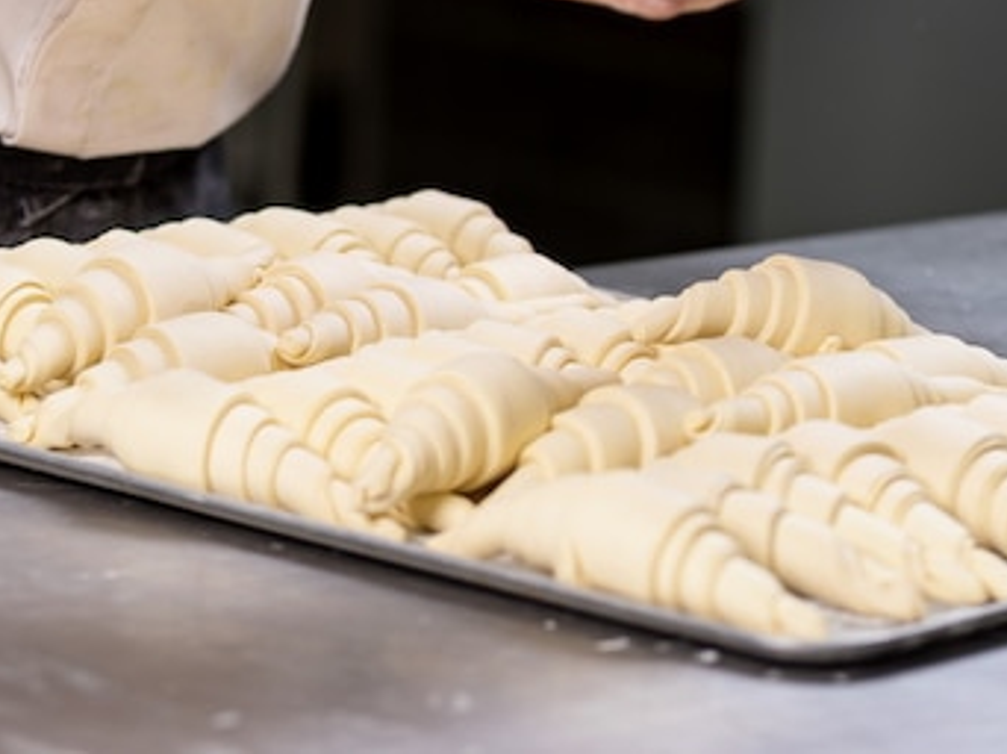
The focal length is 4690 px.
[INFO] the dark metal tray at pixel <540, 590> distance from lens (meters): 1.70
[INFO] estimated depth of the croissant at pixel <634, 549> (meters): 1.69
